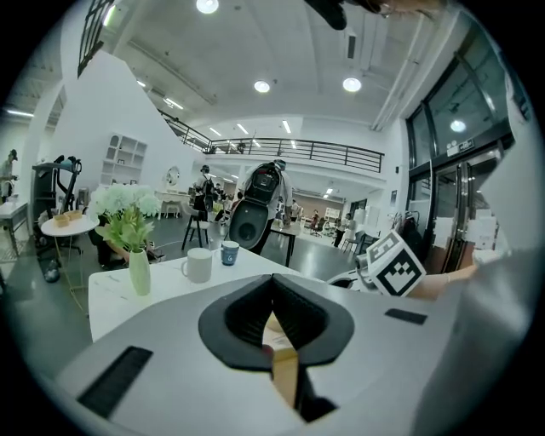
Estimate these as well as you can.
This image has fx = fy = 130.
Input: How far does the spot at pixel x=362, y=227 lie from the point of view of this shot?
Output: 3.66 m
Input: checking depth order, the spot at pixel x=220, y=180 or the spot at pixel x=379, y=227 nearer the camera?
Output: The spot at pixel x=379, y=227
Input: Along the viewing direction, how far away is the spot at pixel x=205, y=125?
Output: 4.97 m
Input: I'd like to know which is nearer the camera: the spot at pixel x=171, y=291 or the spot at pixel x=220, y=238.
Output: The spot at pixel x=171, y=291
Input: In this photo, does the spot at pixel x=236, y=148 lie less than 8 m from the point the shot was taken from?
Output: Yep
